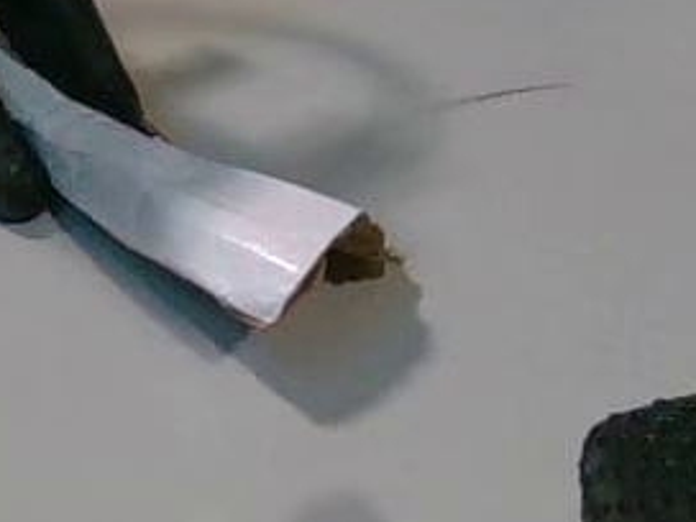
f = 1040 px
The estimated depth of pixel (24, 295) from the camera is 195 mm.
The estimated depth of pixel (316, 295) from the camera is 201 mm.
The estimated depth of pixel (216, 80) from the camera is 245 mm.
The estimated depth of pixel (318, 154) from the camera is 228 mm.
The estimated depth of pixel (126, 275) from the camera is 201 mm.
